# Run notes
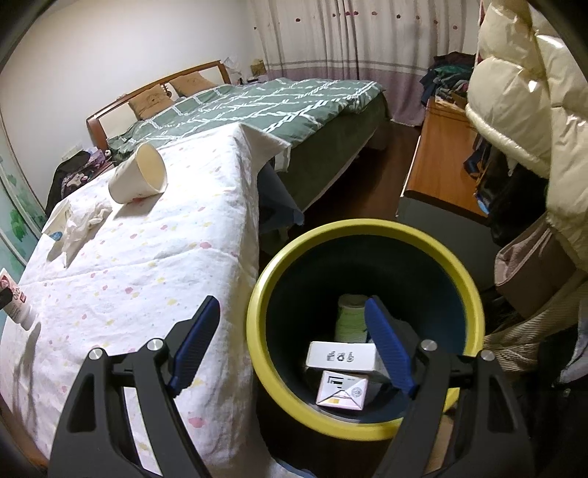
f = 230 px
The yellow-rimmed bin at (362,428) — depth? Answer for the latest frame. 4.5 inches.
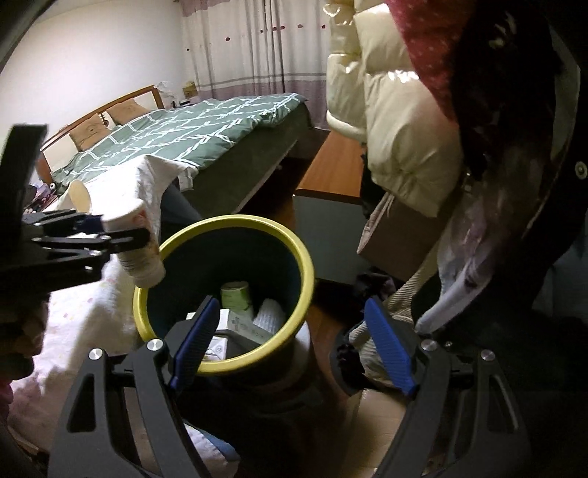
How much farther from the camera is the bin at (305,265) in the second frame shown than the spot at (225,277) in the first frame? 3.0 inches.
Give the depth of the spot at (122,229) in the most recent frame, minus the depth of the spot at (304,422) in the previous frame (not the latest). 1.2 inches.
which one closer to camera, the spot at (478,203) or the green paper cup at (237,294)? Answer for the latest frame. The spot at (478,203).
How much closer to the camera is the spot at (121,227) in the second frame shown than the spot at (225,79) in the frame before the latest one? 88.9 inches.
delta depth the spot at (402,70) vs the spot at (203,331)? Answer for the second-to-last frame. 66.5 inches.
